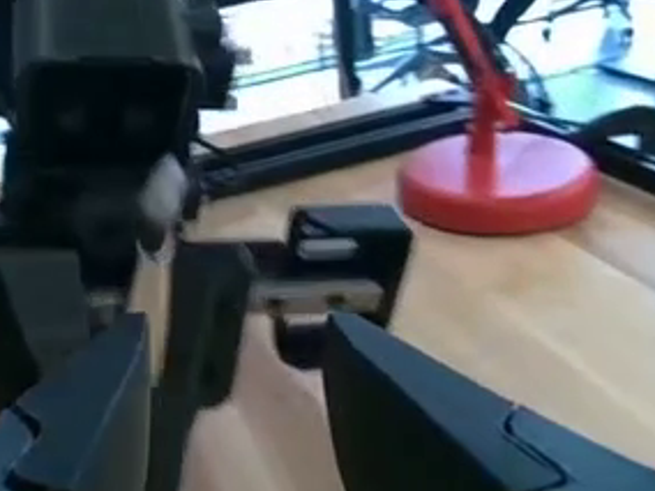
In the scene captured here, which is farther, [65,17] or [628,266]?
[628,266]

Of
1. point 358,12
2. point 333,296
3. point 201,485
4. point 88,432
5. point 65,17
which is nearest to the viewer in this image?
point 88,432

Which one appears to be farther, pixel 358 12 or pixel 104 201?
pixel 358 12

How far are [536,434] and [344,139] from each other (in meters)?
0.67

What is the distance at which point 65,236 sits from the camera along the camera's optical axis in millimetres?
205

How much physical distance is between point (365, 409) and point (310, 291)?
13.7 centimetres

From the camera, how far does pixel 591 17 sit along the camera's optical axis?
12.605 ft

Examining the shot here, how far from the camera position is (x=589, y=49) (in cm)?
379.5

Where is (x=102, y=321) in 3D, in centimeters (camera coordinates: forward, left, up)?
(20.3, 6.3, -2.1)

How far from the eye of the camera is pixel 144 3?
0.645ft

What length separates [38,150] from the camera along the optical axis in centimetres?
20.2

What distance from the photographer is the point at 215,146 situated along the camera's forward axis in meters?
0.74

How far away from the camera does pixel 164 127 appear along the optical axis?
0.21 m

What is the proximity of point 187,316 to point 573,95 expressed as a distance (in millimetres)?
3418

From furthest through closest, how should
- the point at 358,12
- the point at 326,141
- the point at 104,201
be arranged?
the point at 358,12 → the point at 326,141 → the point at 104,201

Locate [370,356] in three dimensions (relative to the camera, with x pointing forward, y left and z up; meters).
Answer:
(0.093, -0.005, -0.013)

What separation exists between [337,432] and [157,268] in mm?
103

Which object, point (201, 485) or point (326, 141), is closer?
point (201, 485)

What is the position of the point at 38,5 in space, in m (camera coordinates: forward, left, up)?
(0.185, 0.076, 0.064)

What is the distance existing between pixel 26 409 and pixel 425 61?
10.798 ft

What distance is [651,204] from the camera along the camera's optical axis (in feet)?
1.99

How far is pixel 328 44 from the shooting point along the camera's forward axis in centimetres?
326.1
